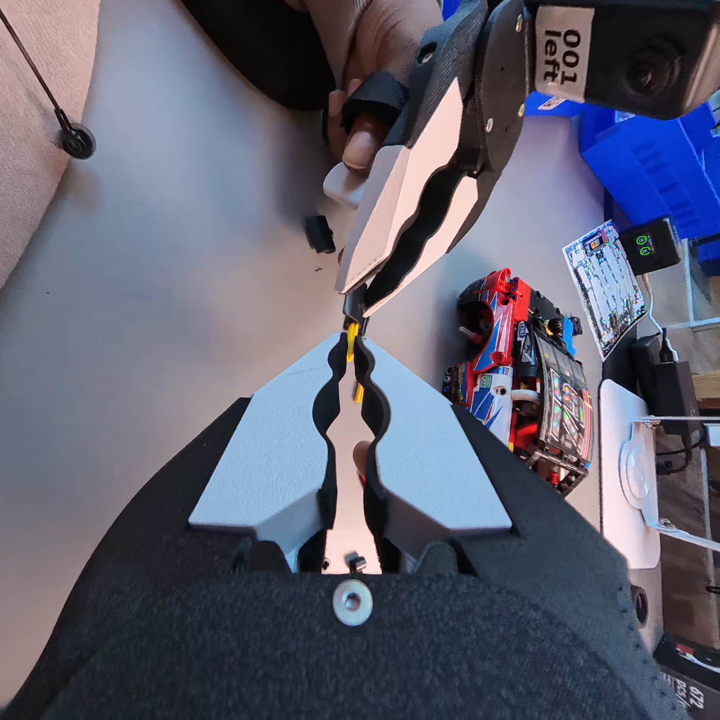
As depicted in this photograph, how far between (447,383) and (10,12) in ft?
0.96

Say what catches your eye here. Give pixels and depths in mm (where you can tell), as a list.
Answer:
- yellow axle (351, 343)
- sticker sheet (603, 284): 483 mm

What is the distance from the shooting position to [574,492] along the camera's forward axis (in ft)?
1.20

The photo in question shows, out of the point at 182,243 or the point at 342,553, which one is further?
the point at 342,553

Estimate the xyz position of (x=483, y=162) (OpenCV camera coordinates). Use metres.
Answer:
(0.068, -0.109, 0.189)

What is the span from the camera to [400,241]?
180mm

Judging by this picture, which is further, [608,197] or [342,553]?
[608,197]

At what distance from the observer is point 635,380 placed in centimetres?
51.1

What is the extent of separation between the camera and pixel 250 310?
0.645 ft

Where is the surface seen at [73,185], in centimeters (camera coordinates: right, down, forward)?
(-13.5, -8.2, 15.7)

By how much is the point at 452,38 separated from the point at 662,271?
13.061ft

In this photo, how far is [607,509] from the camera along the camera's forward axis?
0.40 metres

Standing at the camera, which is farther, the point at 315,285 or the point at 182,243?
the point at 315,285

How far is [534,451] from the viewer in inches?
8.67

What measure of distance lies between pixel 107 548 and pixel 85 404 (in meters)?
0.12

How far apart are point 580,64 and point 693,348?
4235 millimetres

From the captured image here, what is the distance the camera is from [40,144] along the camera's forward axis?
142 millimetres

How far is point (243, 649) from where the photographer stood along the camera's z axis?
4.4 cm
